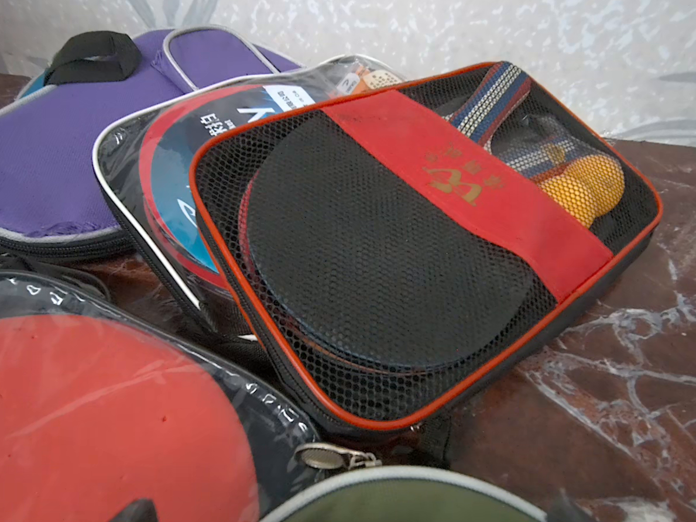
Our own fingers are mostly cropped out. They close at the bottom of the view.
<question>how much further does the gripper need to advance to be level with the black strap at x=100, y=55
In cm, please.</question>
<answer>about 25.8 cm</answer>
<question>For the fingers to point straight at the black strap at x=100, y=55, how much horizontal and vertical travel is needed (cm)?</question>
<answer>left: 18.0 cm and up: 10.4 cm</answer>
